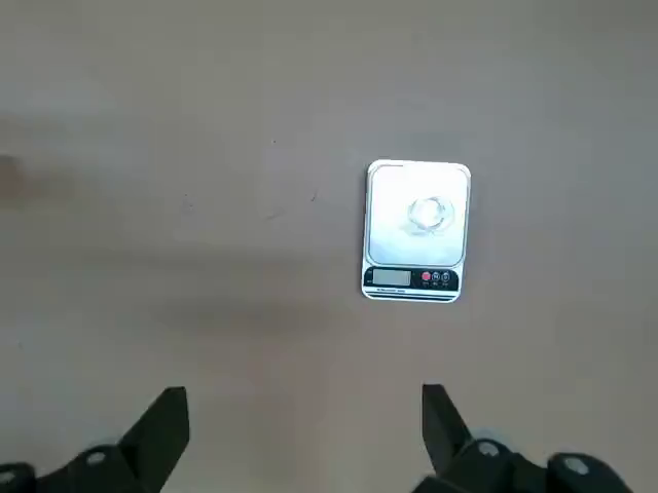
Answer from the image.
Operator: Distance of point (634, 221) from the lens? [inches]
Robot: 23.2 inches.
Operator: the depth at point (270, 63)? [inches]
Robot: 22.5 inches.
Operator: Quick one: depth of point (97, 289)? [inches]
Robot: 24.2 inches.
